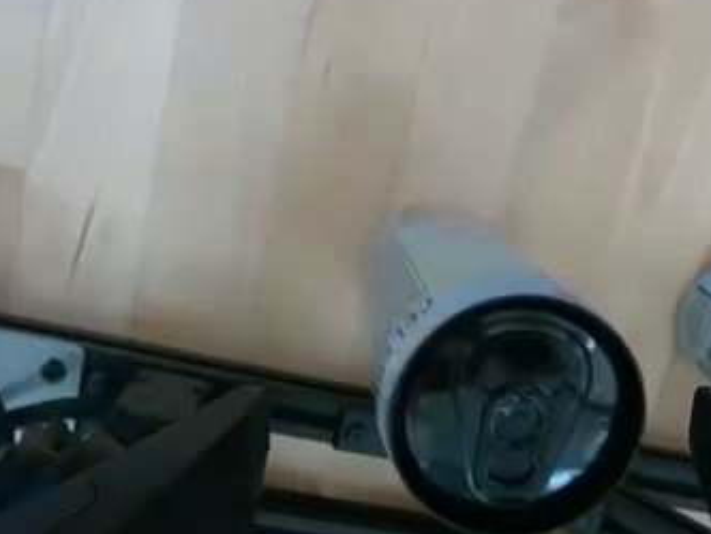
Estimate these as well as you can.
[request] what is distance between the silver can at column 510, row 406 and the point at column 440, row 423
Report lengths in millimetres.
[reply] Around 16 mm.
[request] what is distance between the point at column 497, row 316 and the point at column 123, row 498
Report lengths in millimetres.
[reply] Around 90 mm.
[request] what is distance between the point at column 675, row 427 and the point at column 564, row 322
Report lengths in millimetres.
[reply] Around 219 mm.
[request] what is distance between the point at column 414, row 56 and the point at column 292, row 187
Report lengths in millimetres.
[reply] Around 72 mm.
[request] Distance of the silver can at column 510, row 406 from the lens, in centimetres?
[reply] Estimated at 14.6 cm.
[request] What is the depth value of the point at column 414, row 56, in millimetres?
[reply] Depth: 279 mm.
